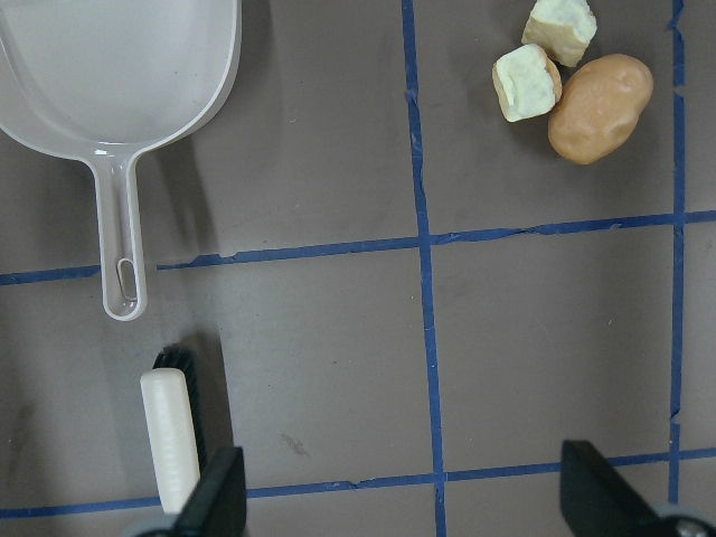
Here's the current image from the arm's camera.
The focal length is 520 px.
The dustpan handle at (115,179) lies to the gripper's left.
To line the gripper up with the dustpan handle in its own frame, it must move 10.0 cm up.
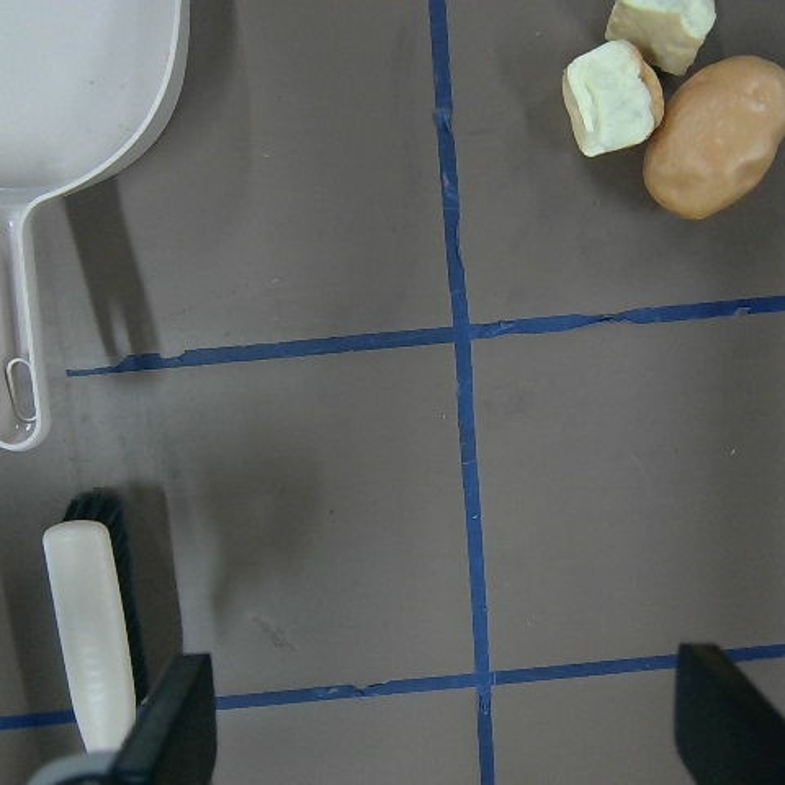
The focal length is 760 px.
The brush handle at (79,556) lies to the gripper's left.
